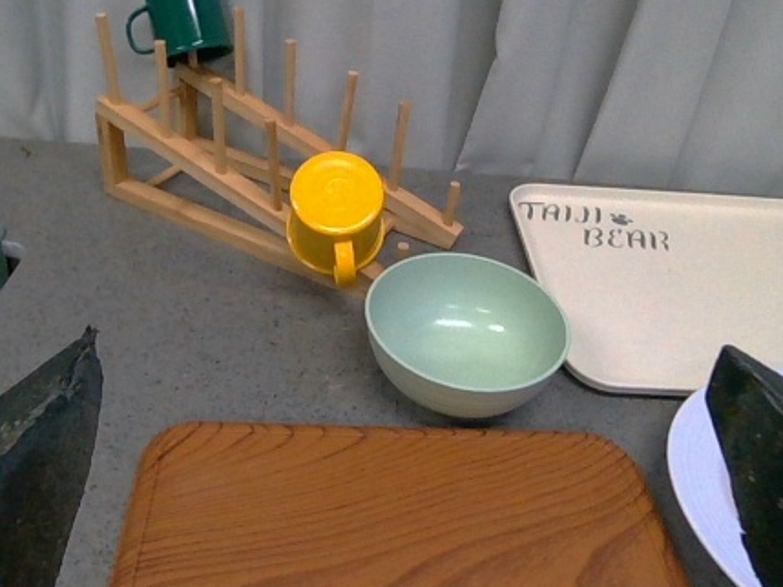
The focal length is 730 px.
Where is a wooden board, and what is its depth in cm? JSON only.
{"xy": [278, 540], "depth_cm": 39.3}
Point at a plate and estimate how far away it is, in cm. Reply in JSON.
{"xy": [716, 533], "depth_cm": 38.9}
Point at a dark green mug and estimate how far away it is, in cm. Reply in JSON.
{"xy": [183, 4], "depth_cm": 67.1}
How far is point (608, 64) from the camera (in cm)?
72.2
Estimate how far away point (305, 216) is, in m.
0.510
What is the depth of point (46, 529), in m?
0.083
